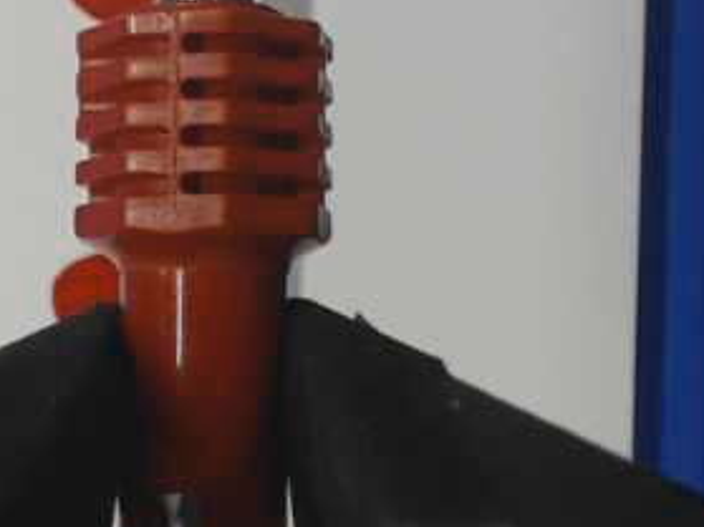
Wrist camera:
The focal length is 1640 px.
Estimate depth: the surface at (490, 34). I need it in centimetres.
~34.5 cm.
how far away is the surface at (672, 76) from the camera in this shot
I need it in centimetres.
~35.5 cm.
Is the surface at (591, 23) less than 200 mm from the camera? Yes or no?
No.
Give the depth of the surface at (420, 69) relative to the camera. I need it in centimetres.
~34.2 cm.
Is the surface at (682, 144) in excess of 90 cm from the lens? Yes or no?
No.
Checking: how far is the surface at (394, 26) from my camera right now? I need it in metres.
~0.340 m.
